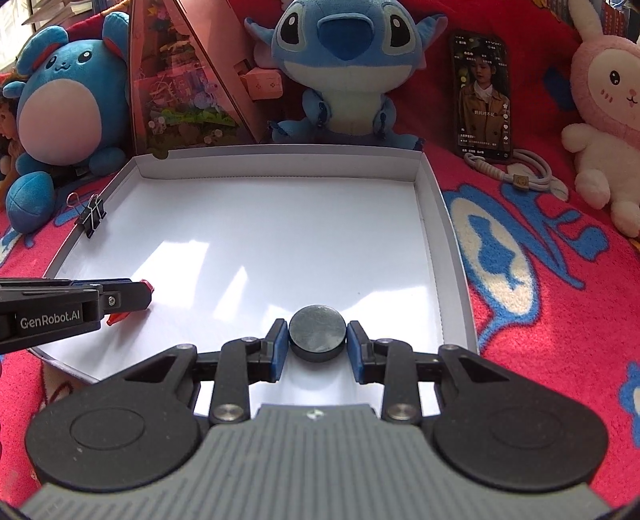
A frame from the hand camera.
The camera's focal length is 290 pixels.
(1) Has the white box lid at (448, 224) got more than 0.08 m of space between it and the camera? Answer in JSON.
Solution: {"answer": true}
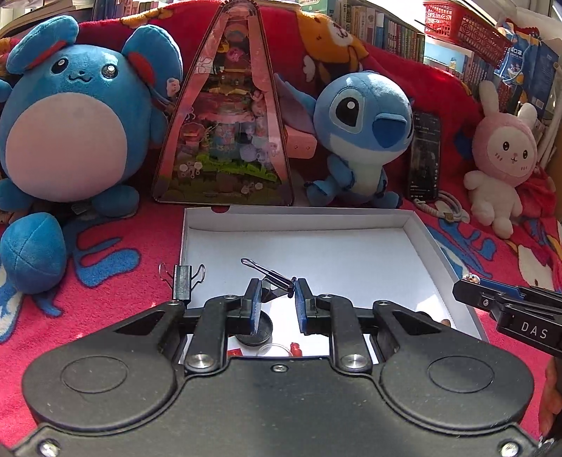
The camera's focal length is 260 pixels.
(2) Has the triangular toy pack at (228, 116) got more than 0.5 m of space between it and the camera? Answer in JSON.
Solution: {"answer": false}
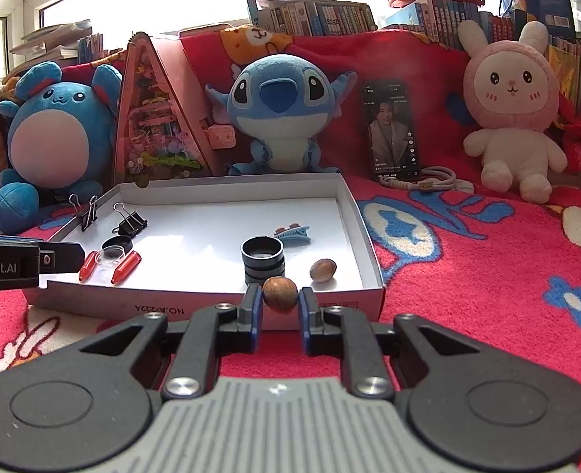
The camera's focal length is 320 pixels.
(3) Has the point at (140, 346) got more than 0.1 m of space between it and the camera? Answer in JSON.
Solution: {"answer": false}
